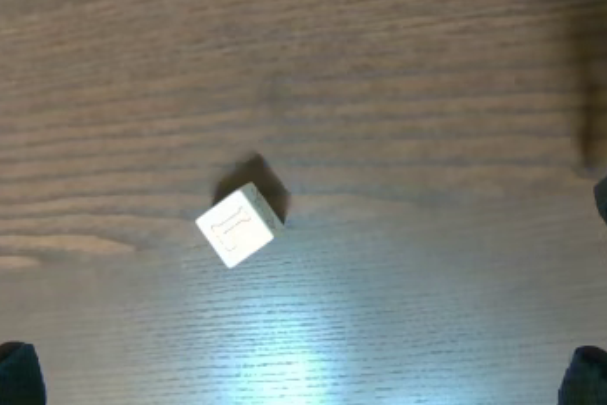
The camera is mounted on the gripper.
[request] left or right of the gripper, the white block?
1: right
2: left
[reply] 2: left
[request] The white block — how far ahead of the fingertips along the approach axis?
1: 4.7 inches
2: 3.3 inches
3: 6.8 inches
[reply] 3: 6.8 inches
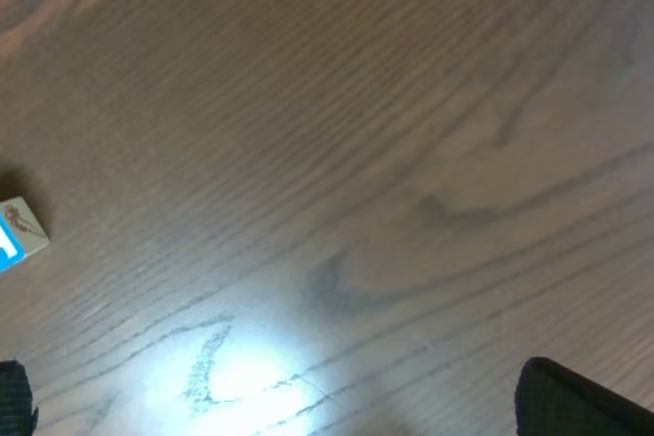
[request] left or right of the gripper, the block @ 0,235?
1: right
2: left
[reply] 2: left
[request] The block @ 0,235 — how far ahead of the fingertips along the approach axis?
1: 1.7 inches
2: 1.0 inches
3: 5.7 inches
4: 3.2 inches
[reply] 3: 5.7 inches
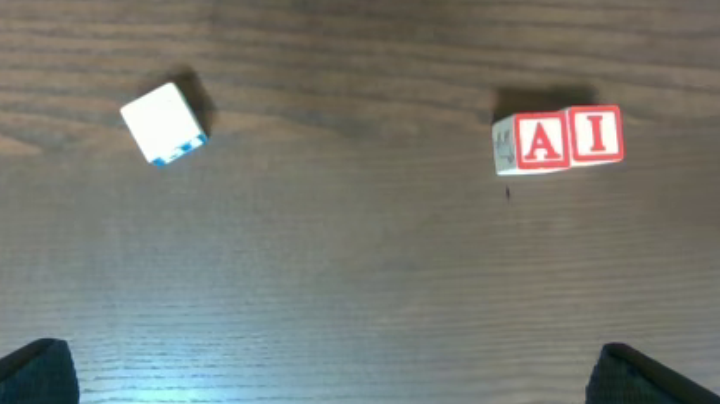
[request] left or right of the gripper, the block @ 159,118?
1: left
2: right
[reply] 1: left
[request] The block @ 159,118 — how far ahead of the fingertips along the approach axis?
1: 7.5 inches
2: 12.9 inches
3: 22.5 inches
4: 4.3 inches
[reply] 1: 7.5 inches
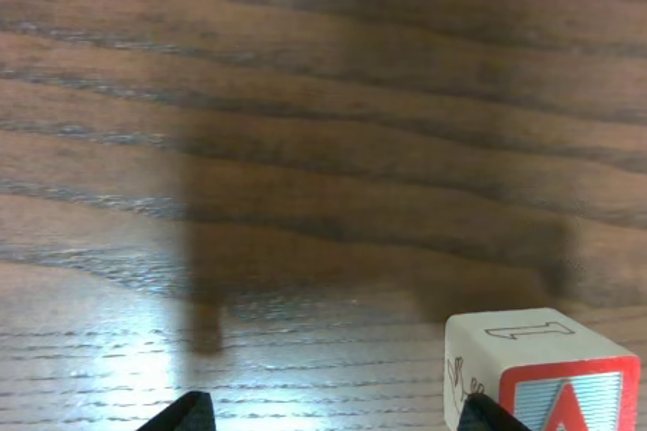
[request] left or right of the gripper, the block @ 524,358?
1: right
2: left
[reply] 1: right
